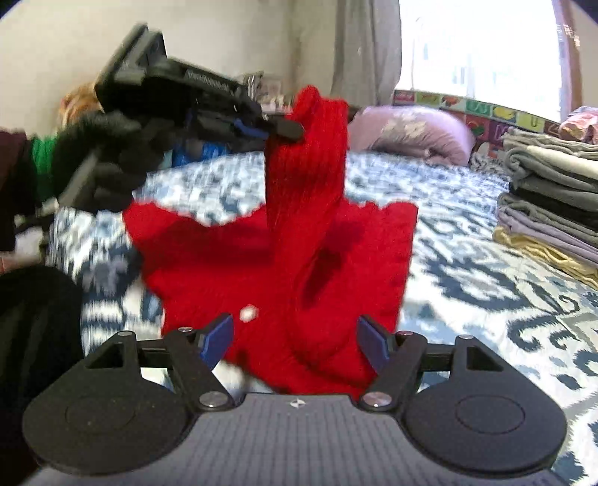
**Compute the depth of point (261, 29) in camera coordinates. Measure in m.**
approx. 1.716 meters

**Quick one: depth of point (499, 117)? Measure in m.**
approx. 1.149 meters

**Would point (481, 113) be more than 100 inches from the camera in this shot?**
no

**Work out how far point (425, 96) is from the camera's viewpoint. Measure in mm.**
approx. 1427 millimeters

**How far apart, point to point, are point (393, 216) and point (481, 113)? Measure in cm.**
approx. 148.6 centimeters

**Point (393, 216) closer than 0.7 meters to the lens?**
yes

